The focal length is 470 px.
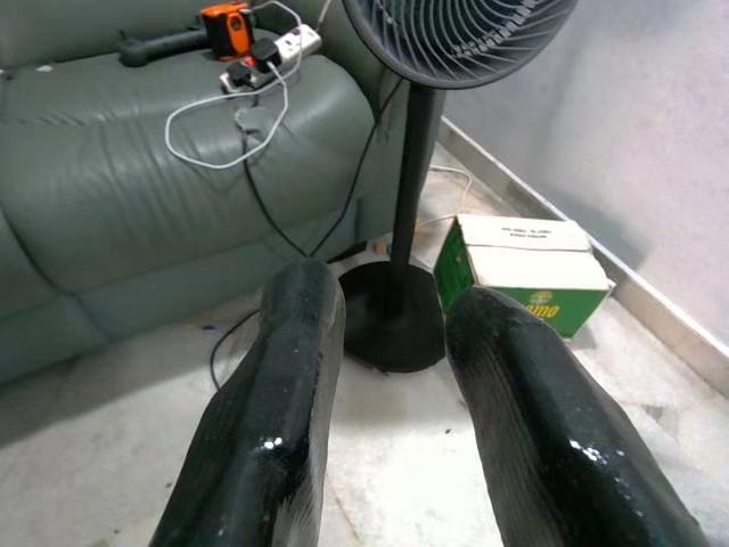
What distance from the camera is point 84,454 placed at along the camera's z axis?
0.807 metres

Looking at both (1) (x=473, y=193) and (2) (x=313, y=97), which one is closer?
(2) (x=313, y=97)

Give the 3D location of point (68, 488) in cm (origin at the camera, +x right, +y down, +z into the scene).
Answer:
(-49.7, 35.4, 76.9)

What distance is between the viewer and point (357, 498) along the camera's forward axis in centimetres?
76.6

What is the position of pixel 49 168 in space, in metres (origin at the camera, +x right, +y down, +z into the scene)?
(-0.428, -0.144, 0.619)

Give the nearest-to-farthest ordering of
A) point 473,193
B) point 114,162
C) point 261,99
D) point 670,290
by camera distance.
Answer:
point 114,162
point 261,99
point 670,290
point 473,193

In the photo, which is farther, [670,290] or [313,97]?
[670,290]

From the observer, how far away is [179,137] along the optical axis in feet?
2.229

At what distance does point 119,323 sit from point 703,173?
109.6cm

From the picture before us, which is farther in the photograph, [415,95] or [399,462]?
[399,462]

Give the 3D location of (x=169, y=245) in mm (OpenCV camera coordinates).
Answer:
(-301, -45, 702)

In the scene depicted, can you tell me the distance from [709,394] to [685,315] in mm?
164

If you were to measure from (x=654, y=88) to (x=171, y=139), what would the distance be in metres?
0.865

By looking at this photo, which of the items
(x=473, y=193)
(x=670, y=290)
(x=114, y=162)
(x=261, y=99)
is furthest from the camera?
(x=473, y=193)

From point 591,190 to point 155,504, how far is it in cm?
107.4

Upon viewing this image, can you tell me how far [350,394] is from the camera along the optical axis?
890 millimetres

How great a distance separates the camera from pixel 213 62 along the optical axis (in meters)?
0.890

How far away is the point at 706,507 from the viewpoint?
0.789 m

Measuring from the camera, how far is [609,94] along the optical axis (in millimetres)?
946

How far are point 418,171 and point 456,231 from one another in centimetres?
25.1

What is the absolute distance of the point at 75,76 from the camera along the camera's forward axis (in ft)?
2.778

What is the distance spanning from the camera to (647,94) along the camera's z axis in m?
0.883

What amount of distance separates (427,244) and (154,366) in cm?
68.4
